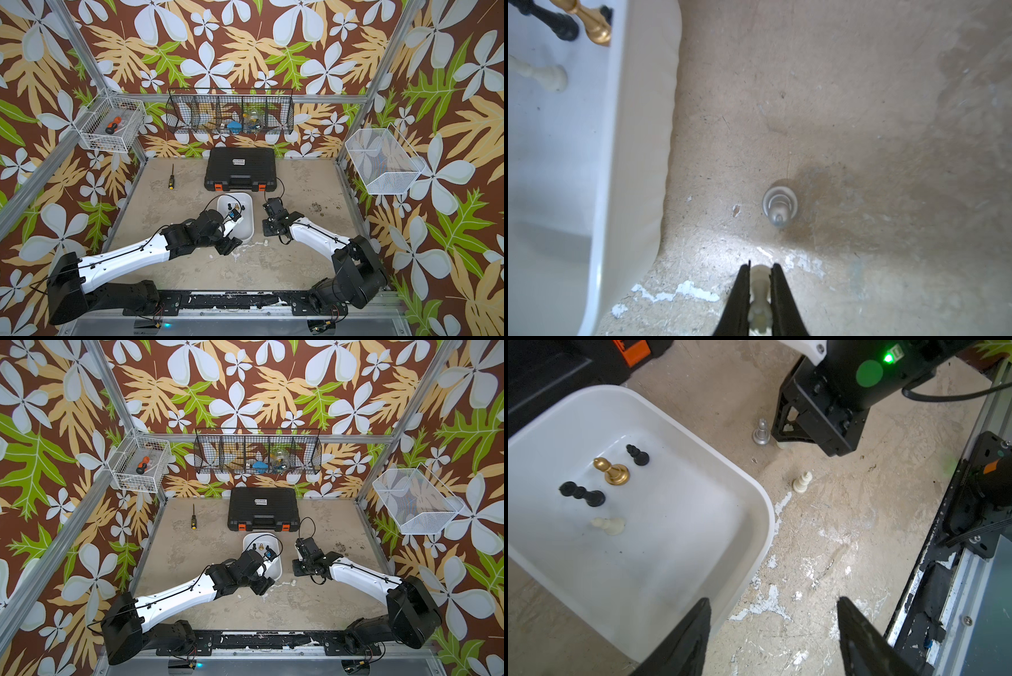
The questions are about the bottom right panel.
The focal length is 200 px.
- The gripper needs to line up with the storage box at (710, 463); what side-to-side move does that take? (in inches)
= left 2.8
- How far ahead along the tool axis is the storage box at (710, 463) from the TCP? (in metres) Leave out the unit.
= 0.146
